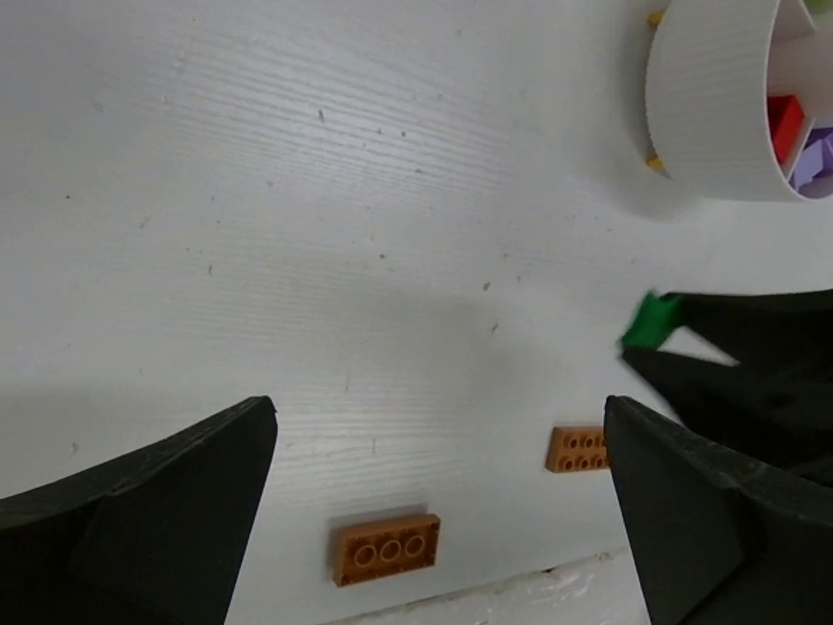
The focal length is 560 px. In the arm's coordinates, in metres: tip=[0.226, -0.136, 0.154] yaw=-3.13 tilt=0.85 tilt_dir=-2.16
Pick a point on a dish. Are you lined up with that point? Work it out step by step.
Dish: at (709, 99)
Spot straight below the gripper: (282, 328)
Gap right in the picture: about 0.226 m
Gap up in the picture: about 0.116 m
Picture right, in the arm's axes = (cos(yaw), sin(yaw)) = (cos(-3.13), sin(-3.13)) = (-1.000, -0.012)
Picture up, in the arm's axes = (-sin(yaw), cos(yaw)) = (0.012, -1.000)
Move = gap right * picture right + gap up * picture up = 0.226 * (-1.000, -0.012) + 0.116 * (0.012, -1.000) = (-0.225, -0.119) m
Target = tip + move = (0.226, -0.136) + (-0.225, -0.119) = (0.001, -0.255) m
Distance to move = sqrt((-0.225)^2 + (-0.119)^2) = 0.255 m
Lined up (within 0.02 m)? 0.255 >= 0.02, so no
